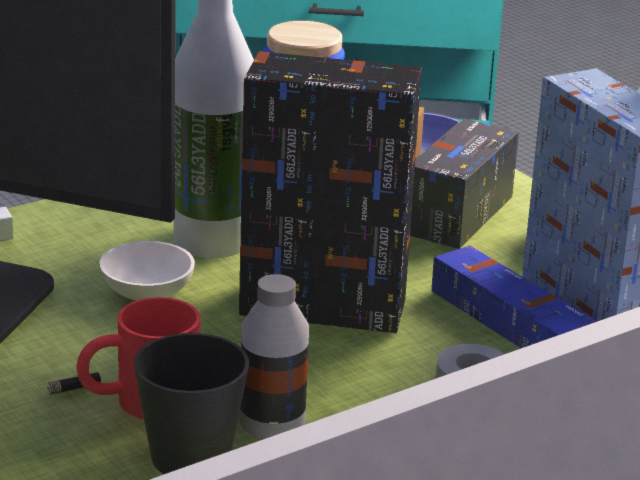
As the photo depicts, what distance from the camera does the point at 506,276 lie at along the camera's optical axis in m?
1.61

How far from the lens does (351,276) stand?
156.7 cm

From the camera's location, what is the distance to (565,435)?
1.17m

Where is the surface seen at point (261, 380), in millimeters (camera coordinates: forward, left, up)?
(1404, 47, -112)

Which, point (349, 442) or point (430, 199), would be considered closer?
point (349, 442)

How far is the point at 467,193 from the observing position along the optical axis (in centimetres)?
171.7

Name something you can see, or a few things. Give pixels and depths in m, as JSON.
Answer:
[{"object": "battery", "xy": [69, 384], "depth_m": 1.474}]

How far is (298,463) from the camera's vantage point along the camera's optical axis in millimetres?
1034

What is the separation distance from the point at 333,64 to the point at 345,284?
196 millimetres

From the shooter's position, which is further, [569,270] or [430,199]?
[430,199]

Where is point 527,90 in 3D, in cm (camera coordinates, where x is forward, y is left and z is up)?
(434.2, -51.1, 36.8)

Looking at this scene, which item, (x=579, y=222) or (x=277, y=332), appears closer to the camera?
(x=277, y=332)

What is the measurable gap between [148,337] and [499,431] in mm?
378

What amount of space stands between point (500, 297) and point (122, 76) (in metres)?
0.40

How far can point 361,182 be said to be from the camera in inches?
60.00

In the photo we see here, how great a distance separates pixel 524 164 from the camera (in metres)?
3.95

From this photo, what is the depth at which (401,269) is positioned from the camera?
1557 mm

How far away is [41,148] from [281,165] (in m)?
0.21
